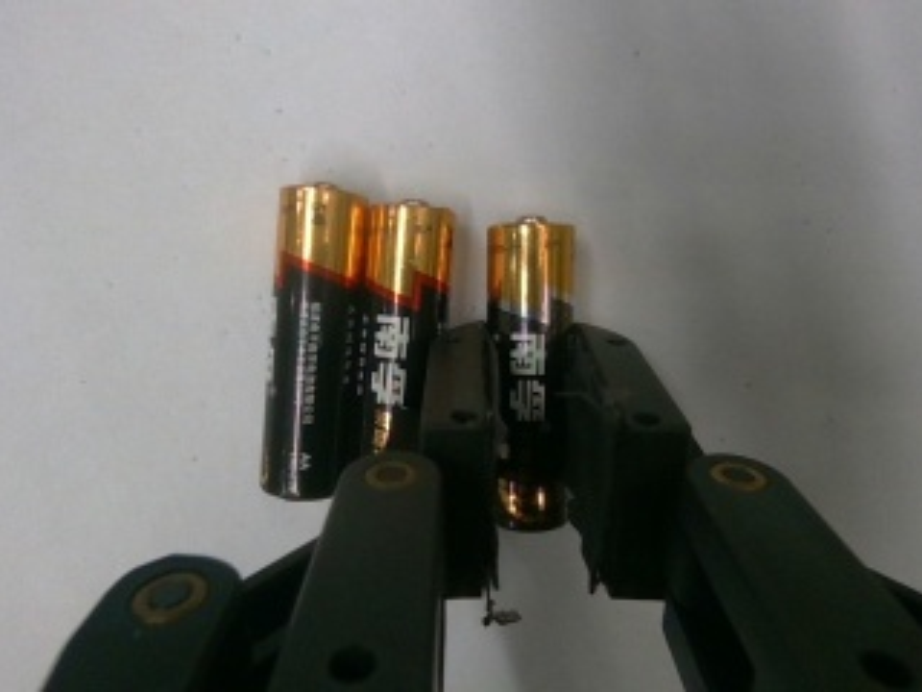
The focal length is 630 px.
Prompt: Okay, and how long is the battery at 324,211?
[A] 0.028 meters
[B] 0.050 meters
[C] 0.088 meters
[D] 0.016 meters
Response: [B]

Prompt: What depth would a depth sensor at the camera report for the battery at 324,211?
[A] 0.319 meters
[B] 0.177 meters
[C] 0.098 meters
[D] 0.577 meters
Response: [C]

Prompt: How much is the width of the battery at 324,211?
Response: 0.013 meters

